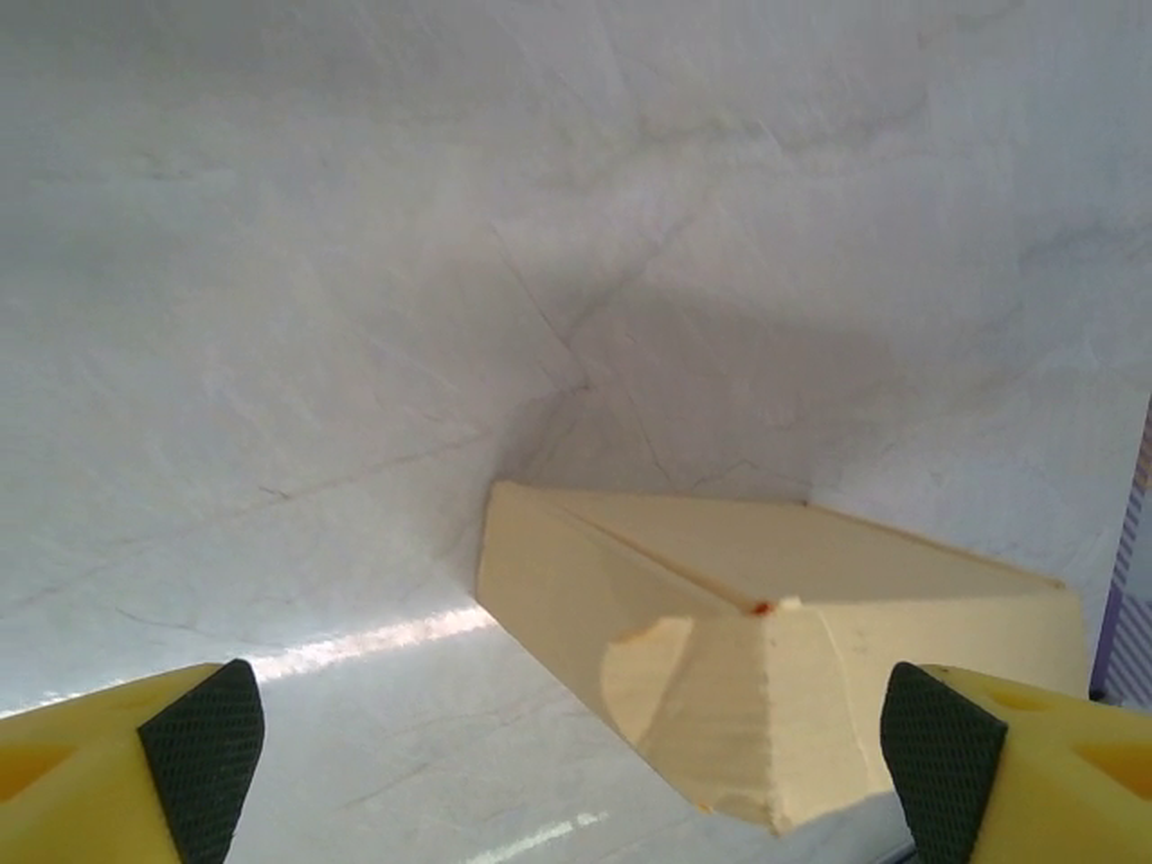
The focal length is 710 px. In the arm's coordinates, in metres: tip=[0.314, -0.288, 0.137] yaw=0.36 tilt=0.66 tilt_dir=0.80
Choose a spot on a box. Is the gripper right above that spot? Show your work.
Box: pixel (776, 650)
Spot straight below the gripper: (316, 499)
Offset right in the picture ≈ 0.054 m
Offset up in the picture ≈ -0.013 m
Picture right, in the arm's axes = (cos(yaw), sin(yaw)) = (cos(0.36), sin(0.36)) = (0.936, 0.352)
Picture up, in the arm's axes = (-sin(yaw), cos(yaw)) = (-0.352, 0.936)
Move = offset right × picture right + offset up × picture up = 0.054 × (0.936, 0.352) + (-0.013) × (-0.352, 0.936) = (0.055, 0.007) m
Target = tip + move = (0.314, -0.288) + (0.055, 0.007) = (0.369, -0.281) m
Length of the move = √(0.055² + 0.007²) = 0.055 m
Lined up (within 0.02 m)? 0.055 ≥ 0.02, so no
